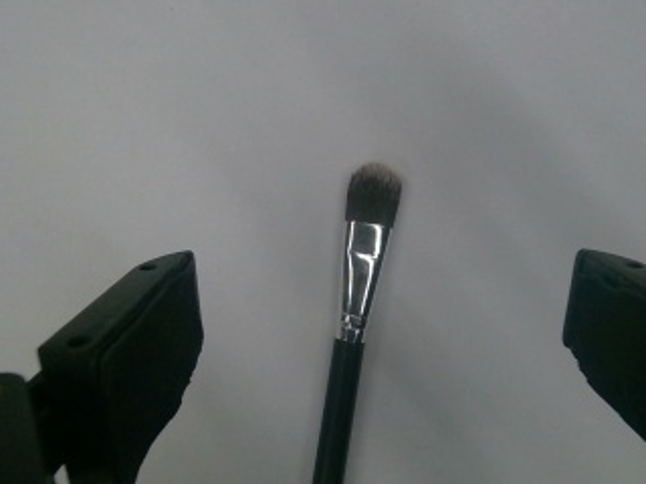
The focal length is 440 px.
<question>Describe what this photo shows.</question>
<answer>A brush with dark bristles, a silver metal ferrule and a dark handle lies on a plain pale grey surface. The bristles point toward the top of the photo, and the handle runs off the bottom edge. Two black gripper fingers stand apart at the left and right sides, not touching the brush.</answer>
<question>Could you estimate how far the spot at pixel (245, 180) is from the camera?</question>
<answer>The camera is 18 cm from the spot at pixel (245, 180).</answer>
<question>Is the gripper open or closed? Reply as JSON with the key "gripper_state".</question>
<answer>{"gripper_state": "open"}</answer>
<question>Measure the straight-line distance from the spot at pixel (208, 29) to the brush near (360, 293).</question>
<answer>roughly 13 cm</answer>
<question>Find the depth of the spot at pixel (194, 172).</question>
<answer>Looks like 18 cm.</answer>
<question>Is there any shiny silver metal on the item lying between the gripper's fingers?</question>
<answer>Yes, it has a shiny silver metal section.</answer>
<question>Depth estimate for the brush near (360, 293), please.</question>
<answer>That's 18 cm.</answer>
